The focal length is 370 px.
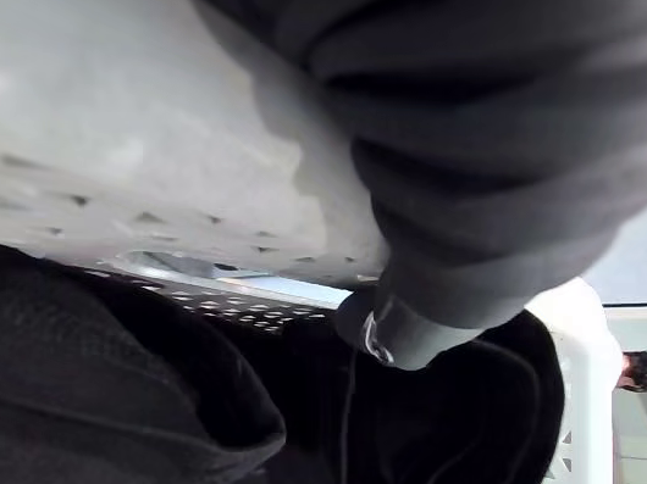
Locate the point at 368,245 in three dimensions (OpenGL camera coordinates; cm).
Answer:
(0.9, -0.1, -7.8)

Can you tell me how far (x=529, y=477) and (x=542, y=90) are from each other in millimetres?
107

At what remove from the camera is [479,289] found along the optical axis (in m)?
0.065

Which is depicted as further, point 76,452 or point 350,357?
point 350,357

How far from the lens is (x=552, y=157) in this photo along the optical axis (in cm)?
4.8

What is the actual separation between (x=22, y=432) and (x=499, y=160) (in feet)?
0.295

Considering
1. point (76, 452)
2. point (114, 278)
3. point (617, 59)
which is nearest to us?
point (617, 59)

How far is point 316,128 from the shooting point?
0.195 feet

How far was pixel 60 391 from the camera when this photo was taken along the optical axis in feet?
0.216

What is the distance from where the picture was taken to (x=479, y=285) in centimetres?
6.4

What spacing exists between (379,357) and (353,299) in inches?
0.68

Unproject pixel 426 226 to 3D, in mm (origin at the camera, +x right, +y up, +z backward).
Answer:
(16, 2, -59)

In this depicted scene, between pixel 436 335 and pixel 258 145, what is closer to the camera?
pixel 258 145

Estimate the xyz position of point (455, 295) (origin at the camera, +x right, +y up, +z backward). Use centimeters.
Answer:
(2.4, -1.0, -6.9)

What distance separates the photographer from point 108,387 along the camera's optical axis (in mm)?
70

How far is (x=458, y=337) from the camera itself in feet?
0.268

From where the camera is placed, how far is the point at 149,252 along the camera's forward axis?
0.078m

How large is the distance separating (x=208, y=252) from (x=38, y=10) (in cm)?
4.5

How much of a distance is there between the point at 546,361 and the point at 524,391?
0.46 inches

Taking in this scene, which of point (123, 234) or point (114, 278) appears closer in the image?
point (123, 234)

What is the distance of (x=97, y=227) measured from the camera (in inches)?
2.49

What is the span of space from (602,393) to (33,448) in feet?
0.651

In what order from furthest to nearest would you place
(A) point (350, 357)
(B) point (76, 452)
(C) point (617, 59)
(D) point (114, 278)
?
1. (A) point (350, 357)
2. (D) point (114, 278)
3. (B) point (76, 452)
4. (C) point (617, 59)
